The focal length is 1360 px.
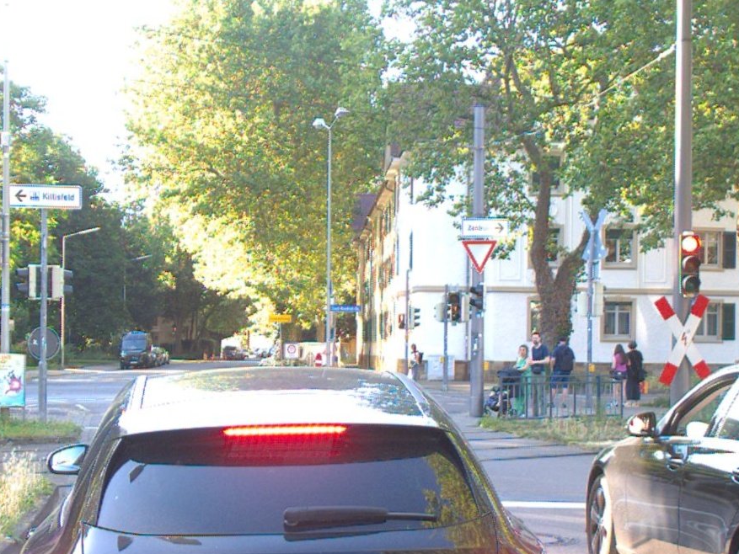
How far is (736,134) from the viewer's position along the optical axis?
109ft

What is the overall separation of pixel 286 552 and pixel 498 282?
2196 inches

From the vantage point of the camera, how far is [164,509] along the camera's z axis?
12.3 ft

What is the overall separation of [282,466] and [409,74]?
38.8 meters

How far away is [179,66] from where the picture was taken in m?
65.4

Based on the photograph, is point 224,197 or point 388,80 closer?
point 388,80

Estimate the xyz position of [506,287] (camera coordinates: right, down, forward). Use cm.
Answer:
(583, 44, 5897)

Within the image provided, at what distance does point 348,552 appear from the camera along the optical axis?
3.67 m

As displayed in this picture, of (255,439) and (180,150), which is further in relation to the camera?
(180,150)

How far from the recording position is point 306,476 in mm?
3852

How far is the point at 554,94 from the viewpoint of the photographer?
46095 millimetres

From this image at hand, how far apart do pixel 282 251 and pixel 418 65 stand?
2481 cm

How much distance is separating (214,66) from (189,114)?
2975 millimetres

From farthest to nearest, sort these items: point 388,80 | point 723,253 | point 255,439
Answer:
point 723,253
point 388,80
point 255,439

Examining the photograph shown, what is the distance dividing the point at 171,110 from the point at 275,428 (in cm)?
6512

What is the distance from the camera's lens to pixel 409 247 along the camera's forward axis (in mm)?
64030

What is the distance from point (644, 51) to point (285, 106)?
2995 centimetres

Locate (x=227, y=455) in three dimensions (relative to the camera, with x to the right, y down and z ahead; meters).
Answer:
(-0.42, 0.50, 3.93)

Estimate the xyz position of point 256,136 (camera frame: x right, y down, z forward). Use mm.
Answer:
(-5060, -5972, 60953)

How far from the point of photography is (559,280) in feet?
156

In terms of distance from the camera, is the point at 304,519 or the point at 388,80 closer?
the point at 304,519

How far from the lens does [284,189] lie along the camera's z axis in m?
63.1

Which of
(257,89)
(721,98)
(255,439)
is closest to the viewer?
(255,439)
